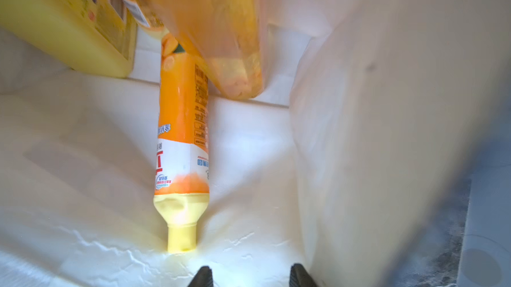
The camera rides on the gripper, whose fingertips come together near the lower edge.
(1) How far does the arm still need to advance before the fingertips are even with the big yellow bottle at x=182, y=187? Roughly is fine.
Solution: 10cm ahead.
